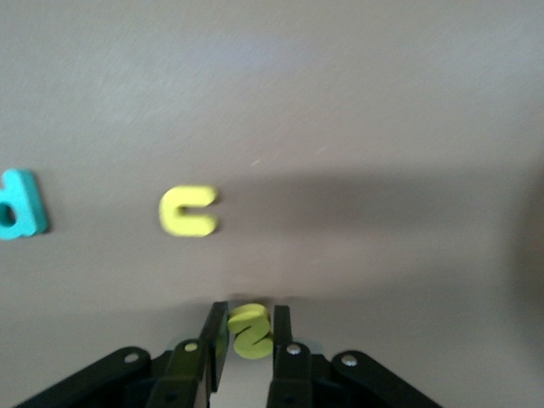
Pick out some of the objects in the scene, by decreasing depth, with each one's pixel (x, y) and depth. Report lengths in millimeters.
yellow letter c: [174, 220]; 156 mm
blue letter d: [22, 213]; 152 mm

